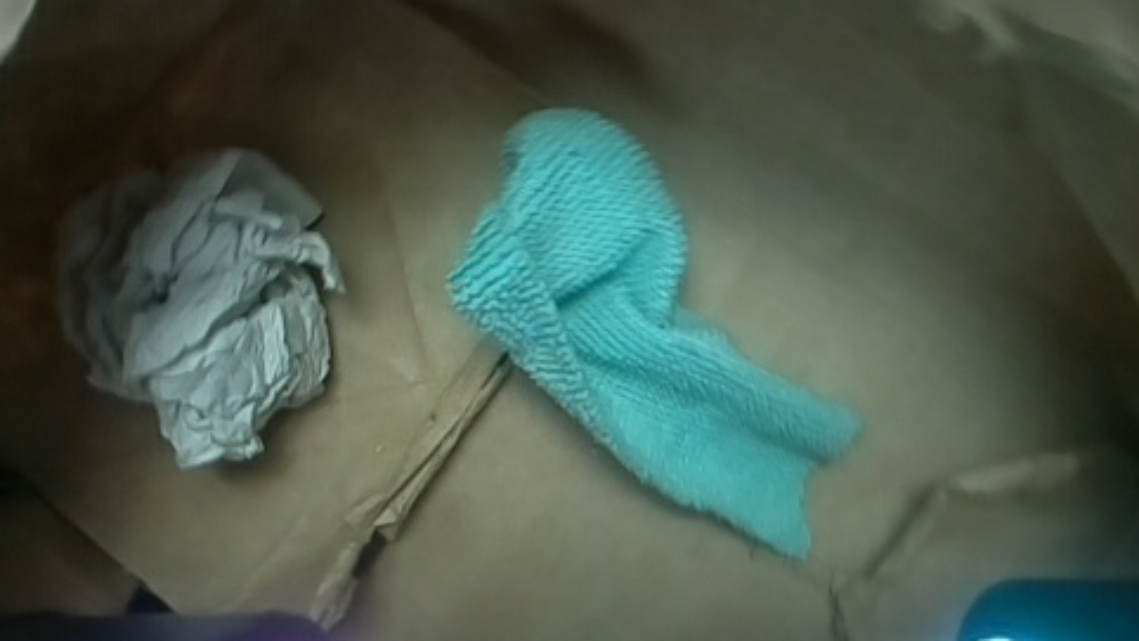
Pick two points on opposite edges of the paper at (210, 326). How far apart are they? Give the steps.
Real size ≈ 6.1 cm
Opposite edges: (163, 179), (253, 458)
Apparent size = √((253 − 163)² + (458 − 179)²) = 293 px
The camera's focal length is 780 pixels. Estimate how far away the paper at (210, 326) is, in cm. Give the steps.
Distance = focal length × real size ÷ apparent size = 780 × 6.1 ÷ 293 = 16.2 cm
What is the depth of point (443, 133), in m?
0.18
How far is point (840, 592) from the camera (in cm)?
18.7
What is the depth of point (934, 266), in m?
0.18
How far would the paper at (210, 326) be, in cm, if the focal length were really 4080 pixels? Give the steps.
Distance = focal length × real size ÷ apparent size = 4080 × 6.1 ÷ 293 = 84.9 cm
